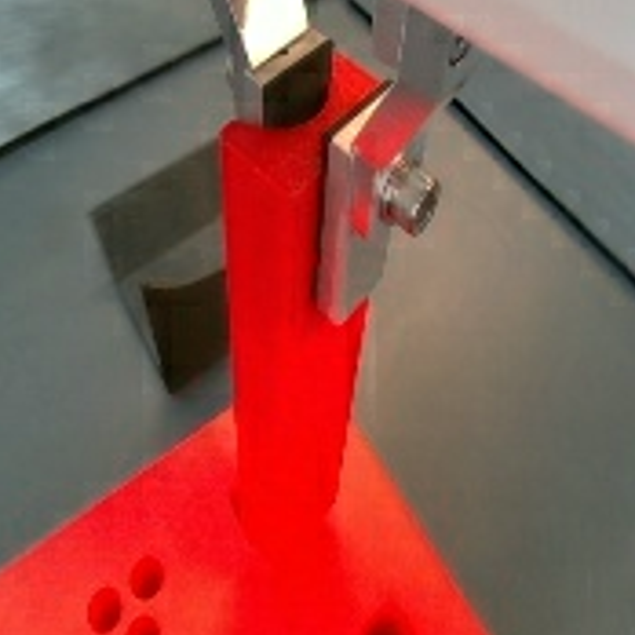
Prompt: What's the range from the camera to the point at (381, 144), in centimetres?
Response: 11.3 centimetres.

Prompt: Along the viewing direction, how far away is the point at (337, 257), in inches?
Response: 5.2 inches.

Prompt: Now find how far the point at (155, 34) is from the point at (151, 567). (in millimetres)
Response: 369 millimetres.

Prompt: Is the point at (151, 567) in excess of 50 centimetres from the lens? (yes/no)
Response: No.

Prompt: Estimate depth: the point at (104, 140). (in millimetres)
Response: 458 millimetres.

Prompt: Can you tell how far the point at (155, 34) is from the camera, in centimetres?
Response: 49.4 centimetres.

